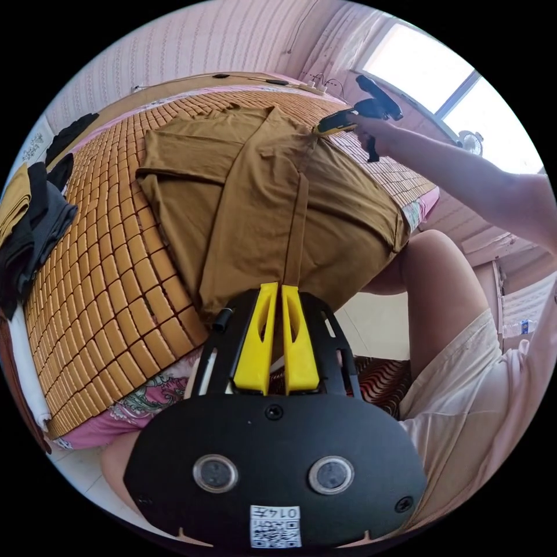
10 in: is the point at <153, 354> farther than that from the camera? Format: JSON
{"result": false}
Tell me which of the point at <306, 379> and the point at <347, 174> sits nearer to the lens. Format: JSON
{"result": "point at <306, 379>"}
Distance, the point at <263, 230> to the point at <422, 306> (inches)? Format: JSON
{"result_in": 11.8}
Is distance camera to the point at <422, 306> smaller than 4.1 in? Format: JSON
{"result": false}
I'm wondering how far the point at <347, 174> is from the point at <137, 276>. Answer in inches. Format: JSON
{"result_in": 15.3}
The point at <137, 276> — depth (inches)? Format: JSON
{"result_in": 5.4}
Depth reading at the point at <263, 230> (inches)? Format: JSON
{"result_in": 7.4}
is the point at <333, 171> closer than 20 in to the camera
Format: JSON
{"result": true}
